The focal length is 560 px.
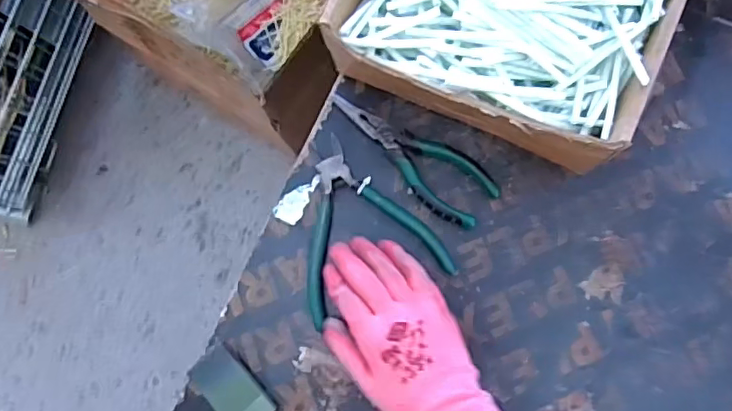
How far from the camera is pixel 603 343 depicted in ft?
1.429

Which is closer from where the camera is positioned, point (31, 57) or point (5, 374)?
point (31, 57)

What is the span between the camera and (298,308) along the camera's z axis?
1.519ft

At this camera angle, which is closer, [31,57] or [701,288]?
[701,288]

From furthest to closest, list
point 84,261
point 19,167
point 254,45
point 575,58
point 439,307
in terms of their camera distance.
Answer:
point 84,261
point 19,167
point 254,45
point 439,307
point 575,58

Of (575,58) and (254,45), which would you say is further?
(254,45)

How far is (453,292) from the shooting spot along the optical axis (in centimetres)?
45.4

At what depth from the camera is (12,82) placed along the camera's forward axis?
0.928 m

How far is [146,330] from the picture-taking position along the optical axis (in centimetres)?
105.8

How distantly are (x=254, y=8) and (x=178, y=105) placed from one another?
313mm

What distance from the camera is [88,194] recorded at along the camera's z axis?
1106 millimetres

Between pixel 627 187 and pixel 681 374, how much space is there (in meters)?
0.153

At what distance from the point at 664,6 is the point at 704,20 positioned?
0.113 metres

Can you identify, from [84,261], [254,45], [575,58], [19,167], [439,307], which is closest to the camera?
[575,58]

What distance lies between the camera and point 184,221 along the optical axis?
3.540 feet

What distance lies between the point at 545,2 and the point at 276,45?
0.594m

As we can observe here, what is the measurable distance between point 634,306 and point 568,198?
0.332 ft

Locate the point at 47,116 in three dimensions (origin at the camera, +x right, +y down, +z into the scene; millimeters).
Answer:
(-528, -152, 990)

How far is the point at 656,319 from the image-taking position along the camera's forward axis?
43.7 centimetres

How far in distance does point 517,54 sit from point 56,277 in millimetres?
982

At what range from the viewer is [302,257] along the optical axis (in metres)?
0.468

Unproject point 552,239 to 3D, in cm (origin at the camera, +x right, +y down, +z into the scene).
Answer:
(15.6, 2.8, 45.3)

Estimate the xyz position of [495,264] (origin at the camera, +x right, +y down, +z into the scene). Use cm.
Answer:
(10.8, 4.8, 45.4)
